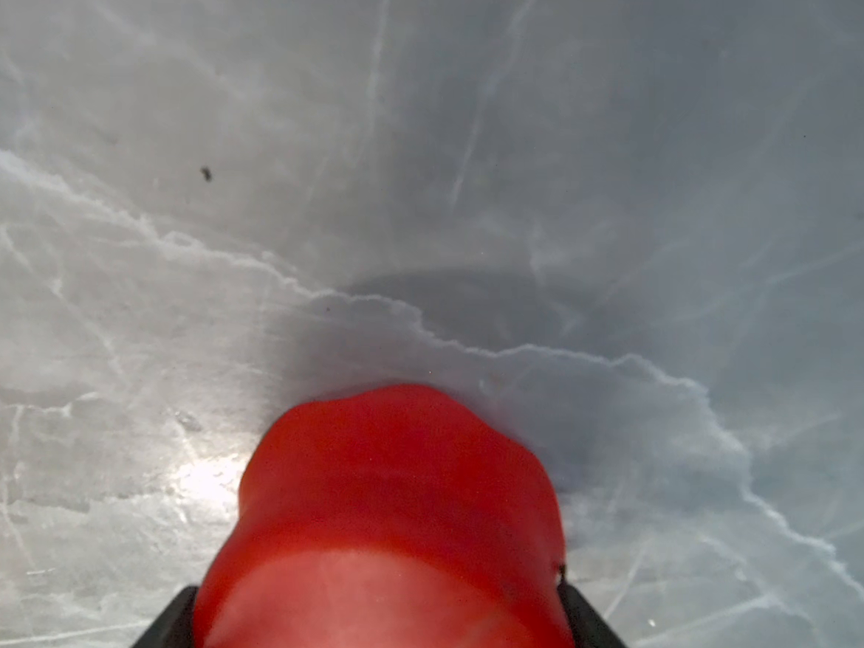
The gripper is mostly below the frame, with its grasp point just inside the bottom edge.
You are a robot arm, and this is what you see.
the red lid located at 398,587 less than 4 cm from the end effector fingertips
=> yep
